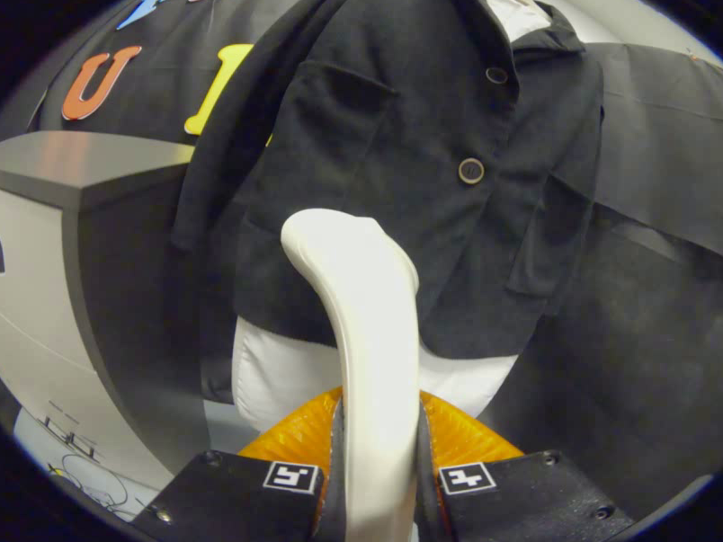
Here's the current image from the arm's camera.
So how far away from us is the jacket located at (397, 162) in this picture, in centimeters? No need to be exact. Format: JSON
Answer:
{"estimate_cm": 19}
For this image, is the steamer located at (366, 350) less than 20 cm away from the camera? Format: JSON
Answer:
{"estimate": true}
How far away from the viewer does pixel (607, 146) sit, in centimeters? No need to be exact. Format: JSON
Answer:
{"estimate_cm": 40}
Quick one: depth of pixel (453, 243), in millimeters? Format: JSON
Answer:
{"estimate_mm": 212}
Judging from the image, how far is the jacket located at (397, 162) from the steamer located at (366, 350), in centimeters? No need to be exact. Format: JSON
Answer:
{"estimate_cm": 15}
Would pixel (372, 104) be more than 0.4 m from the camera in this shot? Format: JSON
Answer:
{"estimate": false}
